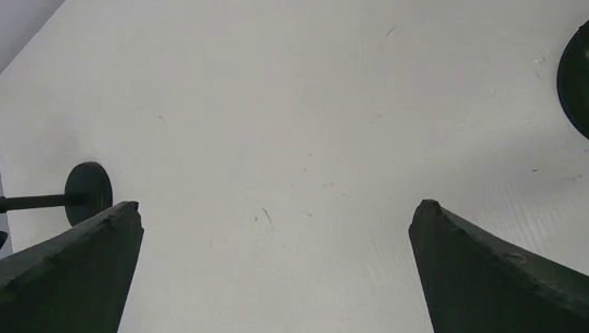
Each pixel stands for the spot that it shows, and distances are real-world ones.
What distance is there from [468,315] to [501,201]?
296 millimetres

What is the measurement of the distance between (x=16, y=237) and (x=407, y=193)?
0.767m

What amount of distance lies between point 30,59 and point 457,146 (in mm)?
775

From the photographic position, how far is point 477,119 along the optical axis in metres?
0.385

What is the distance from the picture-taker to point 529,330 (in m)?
0.082

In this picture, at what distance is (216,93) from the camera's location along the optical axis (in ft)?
1.825

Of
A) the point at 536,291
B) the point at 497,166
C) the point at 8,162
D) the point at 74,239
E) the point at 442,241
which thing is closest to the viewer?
the point at 536,291

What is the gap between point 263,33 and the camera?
0.514m

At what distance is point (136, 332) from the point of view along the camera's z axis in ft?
2.126

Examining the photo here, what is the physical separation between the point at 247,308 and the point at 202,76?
280mm

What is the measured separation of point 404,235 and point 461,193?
64 mm

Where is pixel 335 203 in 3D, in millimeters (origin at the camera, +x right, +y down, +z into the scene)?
(40, 36, 464)

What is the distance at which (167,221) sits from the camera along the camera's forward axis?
0.611 metres

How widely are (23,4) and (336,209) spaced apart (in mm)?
663

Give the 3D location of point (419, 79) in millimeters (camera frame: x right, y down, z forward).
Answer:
(110, -77, 413)

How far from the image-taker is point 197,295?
57.8 centimetres

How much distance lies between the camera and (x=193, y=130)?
0.580 m

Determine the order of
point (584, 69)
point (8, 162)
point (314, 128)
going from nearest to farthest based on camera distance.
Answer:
point (584, 69), point (314, 128), point (8, 162)

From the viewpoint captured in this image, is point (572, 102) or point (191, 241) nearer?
point (572, 102)

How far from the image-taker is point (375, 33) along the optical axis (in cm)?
43.6

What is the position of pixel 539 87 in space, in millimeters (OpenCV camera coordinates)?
(187, -61, 359)

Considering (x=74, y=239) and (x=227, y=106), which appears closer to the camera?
(x=74, y=239)

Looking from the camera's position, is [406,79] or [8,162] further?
[8,162]
